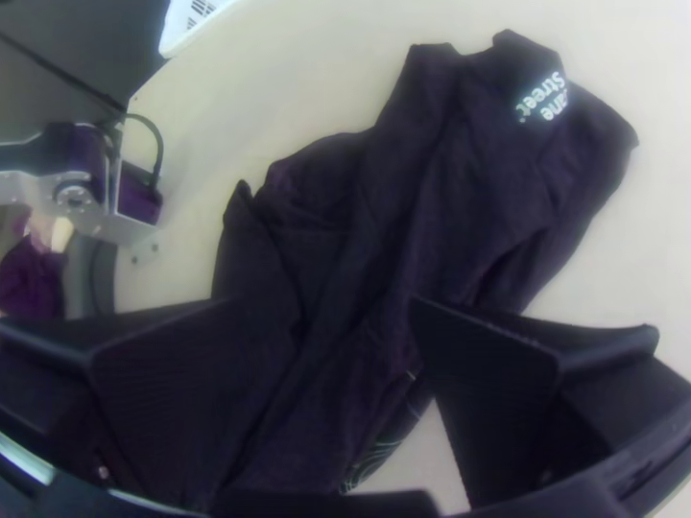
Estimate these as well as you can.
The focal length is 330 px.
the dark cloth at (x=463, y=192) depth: 15.5 centimetres.
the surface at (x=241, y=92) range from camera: 28.0 centimetres.
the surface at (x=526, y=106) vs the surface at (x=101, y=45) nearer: The surface at (x=526, y=106).
